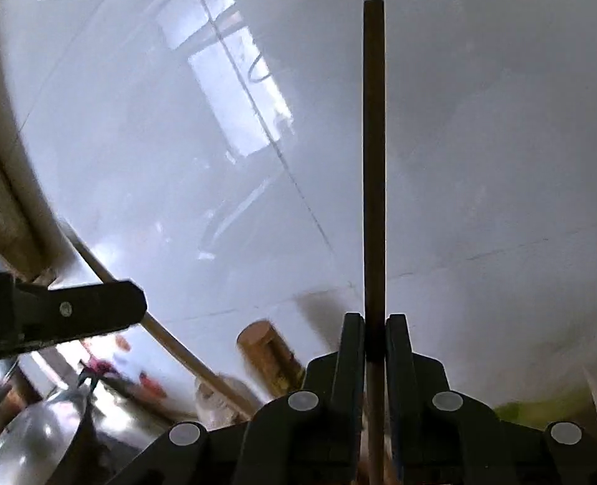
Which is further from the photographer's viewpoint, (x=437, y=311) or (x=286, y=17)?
(x=437, y=311)

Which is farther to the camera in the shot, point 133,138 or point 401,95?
point 133,138

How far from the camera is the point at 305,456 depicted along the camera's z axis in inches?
2.69

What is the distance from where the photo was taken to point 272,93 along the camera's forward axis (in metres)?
0.239

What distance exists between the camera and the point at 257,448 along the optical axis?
2.64 inches

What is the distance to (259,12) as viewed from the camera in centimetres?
21.4

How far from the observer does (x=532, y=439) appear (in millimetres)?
63

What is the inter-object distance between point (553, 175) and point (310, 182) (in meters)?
0.159

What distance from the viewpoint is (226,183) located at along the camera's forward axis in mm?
293

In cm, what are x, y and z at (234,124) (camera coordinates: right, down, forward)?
(-4.8, -8.2, 26.4)

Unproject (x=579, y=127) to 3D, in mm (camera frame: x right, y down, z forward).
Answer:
(155, -65, 166)

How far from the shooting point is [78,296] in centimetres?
12.9

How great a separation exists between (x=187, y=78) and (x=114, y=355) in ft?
1.704

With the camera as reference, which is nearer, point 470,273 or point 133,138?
point 470,273

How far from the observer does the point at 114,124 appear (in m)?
0.319

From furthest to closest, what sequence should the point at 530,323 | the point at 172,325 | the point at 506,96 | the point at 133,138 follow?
the point at 172,325, the point at 133,138, the point at 530,323, the point at 506,96

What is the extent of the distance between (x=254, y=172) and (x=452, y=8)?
173mm

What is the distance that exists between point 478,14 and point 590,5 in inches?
2.58

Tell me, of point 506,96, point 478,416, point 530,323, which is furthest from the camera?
point 530,323

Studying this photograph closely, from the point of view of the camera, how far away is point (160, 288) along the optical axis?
411mm

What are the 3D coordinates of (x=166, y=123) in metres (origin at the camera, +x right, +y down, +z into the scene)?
(-0.111, -0.094, 0.291)

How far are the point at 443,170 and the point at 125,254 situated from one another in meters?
0.350

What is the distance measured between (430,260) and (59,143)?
414 millimetres
